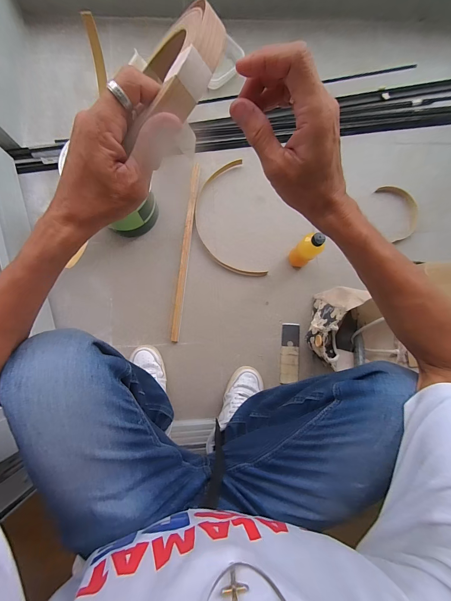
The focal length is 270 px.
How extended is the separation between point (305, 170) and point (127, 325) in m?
0.65

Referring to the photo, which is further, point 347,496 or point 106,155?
point 347,496

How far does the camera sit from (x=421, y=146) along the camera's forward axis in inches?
33.15

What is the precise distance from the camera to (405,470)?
25.6cm

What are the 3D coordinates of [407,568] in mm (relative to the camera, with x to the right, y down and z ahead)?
(128, 189, 187)

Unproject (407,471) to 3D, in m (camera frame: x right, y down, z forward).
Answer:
(0.174, 0.163, 0.254)

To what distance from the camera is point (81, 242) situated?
0.23m

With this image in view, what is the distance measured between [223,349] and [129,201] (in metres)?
0.58

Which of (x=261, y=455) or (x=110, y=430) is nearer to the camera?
(x=110, y=430)

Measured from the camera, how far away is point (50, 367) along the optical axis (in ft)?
0.81

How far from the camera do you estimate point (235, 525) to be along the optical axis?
0.873ft

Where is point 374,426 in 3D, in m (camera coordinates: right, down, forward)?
(0.172, 0.146, 0.307)

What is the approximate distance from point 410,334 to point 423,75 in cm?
111.4

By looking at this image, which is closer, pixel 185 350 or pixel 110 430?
pixel 110 430

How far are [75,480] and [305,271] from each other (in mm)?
698

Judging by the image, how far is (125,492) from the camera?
0.33m

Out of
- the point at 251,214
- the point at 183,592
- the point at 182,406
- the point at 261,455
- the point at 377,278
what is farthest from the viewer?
the point at 251,214

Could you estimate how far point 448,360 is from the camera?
286mm

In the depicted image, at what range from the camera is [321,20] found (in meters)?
0.93

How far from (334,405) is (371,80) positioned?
1.06 meters

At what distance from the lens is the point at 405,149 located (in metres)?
0.87

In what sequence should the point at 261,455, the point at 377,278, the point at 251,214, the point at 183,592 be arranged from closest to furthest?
the point at 183,592, the point at 377,278, the point at 261,455, the point at 251,214

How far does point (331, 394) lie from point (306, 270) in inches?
19.24
